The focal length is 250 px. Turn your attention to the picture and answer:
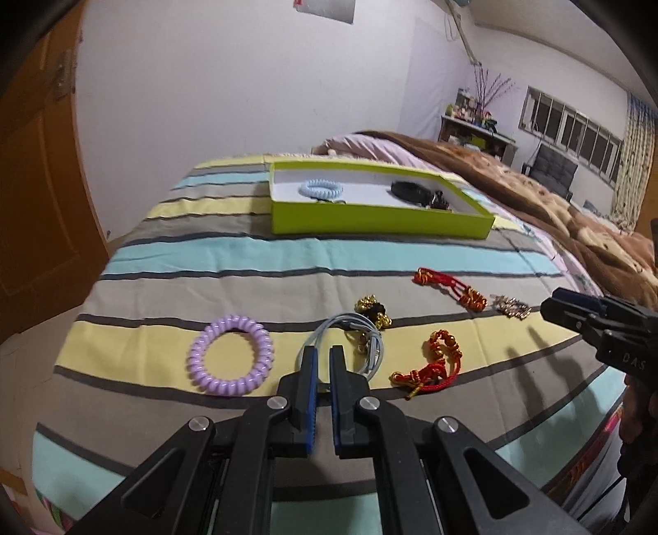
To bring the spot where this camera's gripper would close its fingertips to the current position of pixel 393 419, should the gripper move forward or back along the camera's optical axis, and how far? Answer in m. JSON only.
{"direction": "back", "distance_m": 0.065}

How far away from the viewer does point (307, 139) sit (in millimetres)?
1321

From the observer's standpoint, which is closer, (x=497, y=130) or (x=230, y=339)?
(x=230, y=339)

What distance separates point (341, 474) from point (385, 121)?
6.623 feet

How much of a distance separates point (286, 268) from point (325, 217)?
0.067m

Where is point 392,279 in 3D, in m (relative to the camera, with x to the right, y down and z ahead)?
(0.055, -0.007, 0.207)

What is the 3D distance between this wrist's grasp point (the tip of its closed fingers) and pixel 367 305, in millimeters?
55

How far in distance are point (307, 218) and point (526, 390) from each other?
0.781 feet

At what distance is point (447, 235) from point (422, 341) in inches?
6.77

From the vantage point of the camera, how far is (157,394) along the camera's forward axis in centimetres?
11.1

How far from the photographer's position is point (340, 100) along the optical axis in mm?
1252

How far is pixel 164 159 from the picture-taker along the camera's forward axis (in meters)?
0.900

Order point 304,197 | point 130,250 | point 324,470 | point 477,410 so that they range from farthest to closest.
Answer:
point 304,197 → point 130,250 → point 477,410 → point 324,470

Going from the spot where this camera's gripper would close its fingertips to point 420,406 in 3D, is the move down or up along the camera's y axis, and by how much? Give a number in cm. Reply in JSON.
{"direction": "down", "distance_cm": 3.4}

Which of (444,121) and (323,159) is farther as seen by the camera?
(444,121)

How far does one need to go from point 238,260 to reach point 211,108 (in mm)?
1166

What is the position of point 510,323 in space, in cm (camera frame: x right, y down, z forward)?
(16.7, 3.3, 18.3)

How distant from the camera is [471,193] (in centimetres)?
43.2

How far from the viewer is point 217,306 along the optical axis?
0.545 ft

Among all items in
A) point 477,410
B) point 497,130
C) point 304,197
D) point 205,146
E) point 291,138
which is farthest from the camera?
point 497,130

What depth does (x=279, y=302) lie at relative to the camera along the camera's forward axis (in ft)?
0.577

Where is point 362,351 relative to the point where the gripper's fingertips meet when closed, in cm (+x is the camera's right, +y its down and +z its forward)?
(2.3, 0.5, 2.3)

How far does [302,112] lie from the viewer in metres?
1.179

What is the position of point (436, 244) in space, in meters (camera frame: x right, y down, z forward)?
(0.122, -0.048, 0.260)

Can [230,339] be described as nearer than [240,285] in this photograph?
Yes

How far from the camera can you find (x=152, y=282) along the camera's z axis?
174 millimetres

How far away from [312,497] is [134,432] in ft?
0.330
